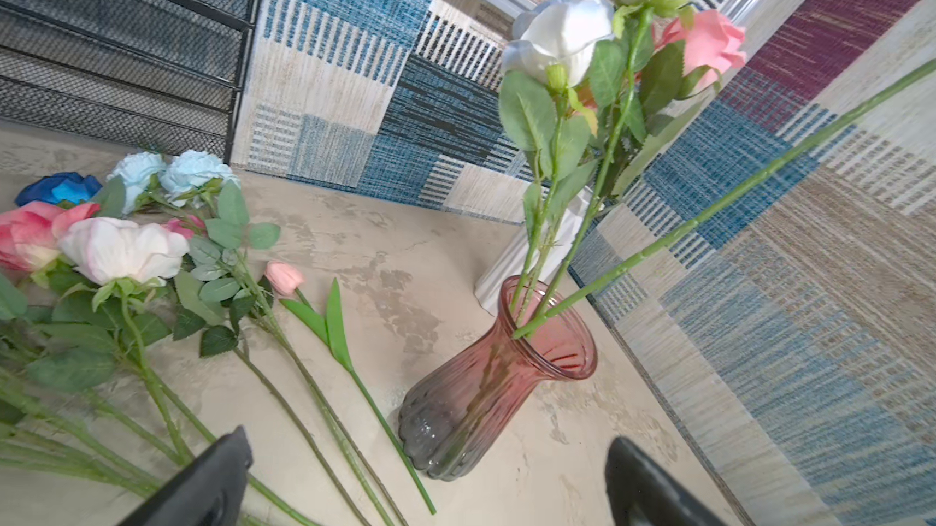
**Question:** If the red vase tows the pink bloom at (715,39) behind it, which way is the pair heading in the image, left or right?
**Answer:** left

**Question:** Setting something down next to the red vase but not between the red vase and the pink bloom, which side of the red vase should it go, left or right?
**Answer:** left

